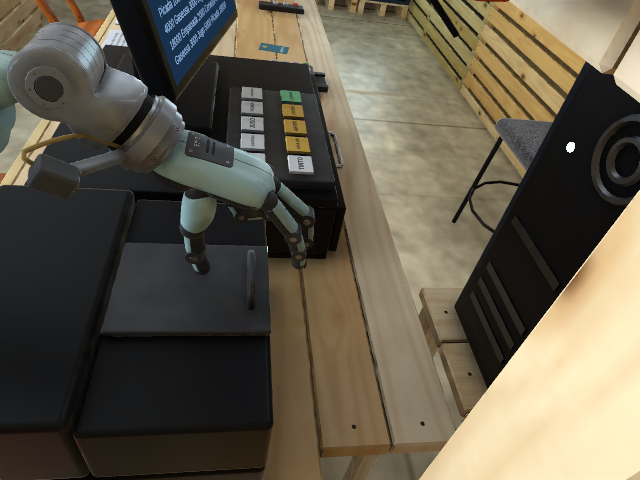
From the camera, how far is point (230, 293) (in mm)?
474

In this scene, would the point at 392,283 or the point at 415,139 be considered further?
the point at 415,139

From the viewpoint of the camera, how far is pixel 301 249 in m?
0.438

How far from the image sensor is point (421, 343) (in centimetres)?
66.2

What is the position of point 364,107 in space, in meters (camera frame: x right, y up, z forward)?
(0.321, 0.955, 3.335)

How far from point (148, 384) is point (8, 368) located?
0.361 feet

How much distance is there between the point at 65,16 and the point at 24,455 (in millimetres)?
4319

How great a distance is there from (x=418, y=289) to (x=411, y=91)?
6.958ft

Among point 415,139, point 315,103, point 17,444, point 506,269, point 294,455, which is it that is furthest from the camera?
point 415,139

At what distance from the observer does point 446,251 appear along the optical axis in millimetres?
2308

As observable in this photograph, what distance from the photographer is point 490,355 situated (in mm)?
610

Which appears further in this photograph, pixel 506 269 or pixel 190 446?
pixel 506 269

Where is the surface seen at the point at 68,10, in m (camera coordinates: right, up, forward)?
(-2.092, 1.909, 3.848)

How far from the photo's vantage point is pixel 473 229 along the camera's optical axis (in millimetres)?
2471

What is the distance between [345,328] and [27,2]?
12.407 ft

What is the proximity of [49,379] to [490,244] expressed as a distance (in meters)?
0.522

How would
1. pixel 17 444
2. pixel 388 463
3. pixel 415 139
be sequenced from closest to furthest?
pixel 17 444 < pixel 388 463 < pixel 415 139

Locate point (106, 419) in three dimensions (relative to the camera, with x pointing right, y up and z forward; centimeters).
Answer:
(-17.3, -14.5, 37.4)

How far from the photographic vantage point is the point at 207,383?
0.409 metres

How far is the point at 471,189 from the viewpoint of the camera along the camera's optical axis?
230.7 centimetres

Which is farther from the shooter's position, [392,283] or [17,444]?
[392,283]

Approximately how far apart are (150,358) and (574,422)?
0.360m

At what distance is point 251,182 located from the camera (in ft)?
1.266
